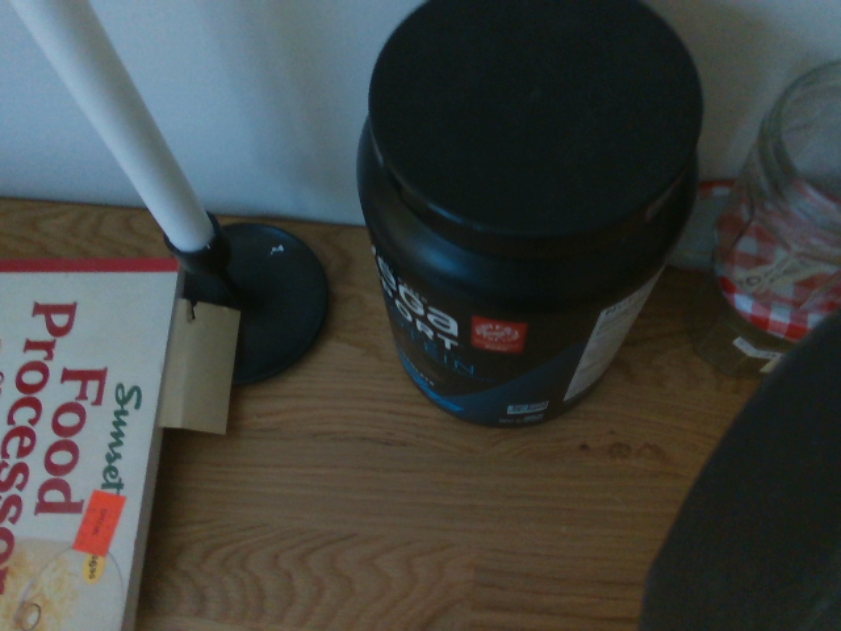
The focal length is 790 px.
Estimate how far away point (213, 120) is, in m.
0.43
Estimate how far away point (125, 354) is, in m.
0.45
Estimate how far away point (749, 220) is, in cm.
35.2
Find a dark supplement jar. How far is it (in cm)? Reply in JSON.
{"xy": [532, 212], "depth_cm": 23.0}
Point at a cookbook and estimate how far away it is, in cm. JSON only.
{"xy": [72, 448], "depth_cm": 43.0}
